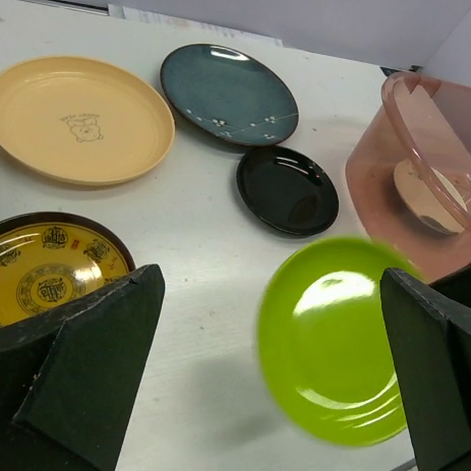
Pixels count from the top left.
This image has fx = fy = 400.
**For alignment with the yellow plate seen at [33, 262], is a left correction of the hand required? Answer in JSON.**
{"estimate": true}

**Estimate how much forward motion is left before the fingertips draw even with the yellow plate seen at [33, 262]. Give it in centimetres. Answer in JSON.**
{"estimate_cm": 12.8}

